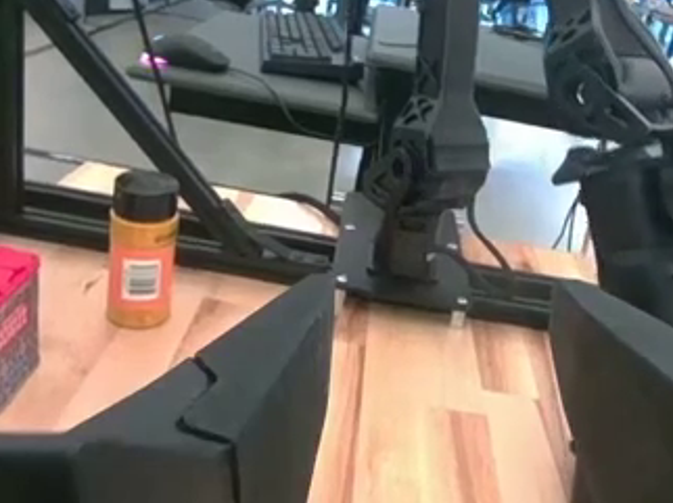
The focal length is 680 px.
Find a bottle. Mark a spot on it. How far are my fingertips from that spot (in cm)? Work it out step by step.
Where the fingertips would meet: pixel (458, 301), depth ≈ 10.9 cm
Bottle: pixel (143, 211), depth ≈ 47.6 cm
Ahead = object depth − fingertip depth = 47.6 − 10.9 = 36.7 cm
Right of the fingertips ≈ -18.6 cm
Down from the fingertips ≈ 0.0 cm
Total distance = √(ahead² + right² + down²) = √(36.7² + (-18.6)² + 0.0²) = 41.1 cm
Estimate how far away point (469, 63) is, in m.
0.560
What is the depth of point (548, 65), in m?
0.433
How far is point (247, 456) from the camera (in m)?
0.064
